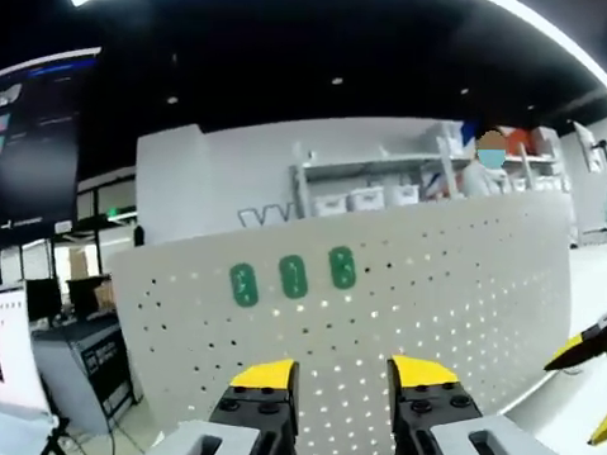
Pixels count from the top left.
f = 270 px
- which nearer pixel column 427, row 333 vs pixel column 228, row 127: pixel column 427, row 333
- pixel column 351, row 412 distance to camera: 26 cm
- 3D dist pixel column 427, row 333 to pixel column 536, row 62: 355 cm
- d(pixel column 522, row 167, pixel column 228, row 127): 377 cm
- real distance pixel column 115, row 227 to pixel column 351, row 412: 398 cm
- pixel column 536, row 62 z distance from camera: 176 cm
- lens-to-pixel column 536, row 124 distance: 314 cm
